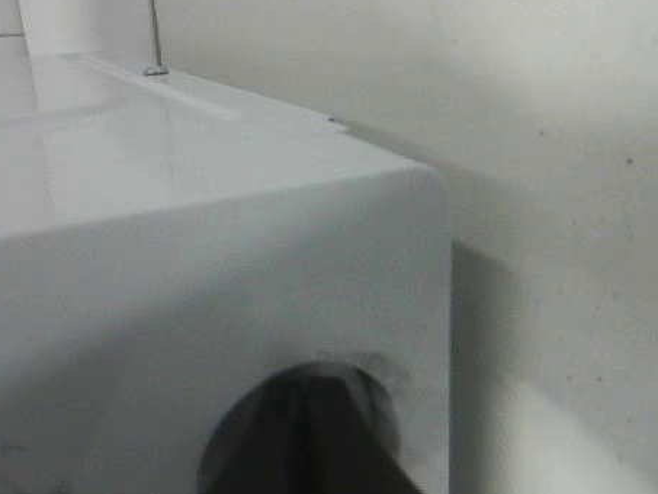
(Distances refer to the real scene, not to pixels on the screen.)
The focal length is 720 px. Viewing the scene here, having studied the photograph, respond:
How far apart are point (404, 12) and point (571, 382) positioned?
0.078m

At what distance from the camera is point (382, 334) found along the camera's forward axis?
11.4 cm

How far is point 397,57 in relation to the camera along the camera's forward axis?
0.499 ft

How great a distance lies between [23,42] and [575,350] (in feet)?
2.613

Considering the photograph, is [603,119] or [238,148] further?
[238,148]

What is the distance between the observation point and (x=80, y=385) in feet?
0.308

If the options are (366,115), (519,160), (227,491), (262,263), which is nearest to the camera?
(227,491)

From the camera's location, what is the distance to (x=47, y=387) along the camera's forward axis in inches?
3.62

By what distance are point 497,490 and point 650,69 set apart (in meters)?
0.082

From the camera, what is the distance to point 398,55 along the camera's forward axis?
15.2cm

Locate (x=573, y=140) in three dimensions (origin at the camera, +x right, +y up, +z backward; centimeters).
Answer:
(3.7, 1.6, -11.3)

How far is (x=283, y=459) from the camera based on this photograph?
91 mm

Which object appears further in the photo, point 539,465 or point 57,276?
point 539,465

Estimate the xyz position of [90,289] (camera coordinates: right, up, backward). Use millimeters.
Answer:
(-31, -5, -92)

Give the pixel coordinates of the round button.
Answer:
(378, 391)

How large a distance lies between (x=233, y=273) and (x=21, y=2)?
758mm

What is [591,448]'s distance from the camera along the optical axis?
0.389 ft

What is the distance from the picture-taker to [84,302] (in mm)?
92
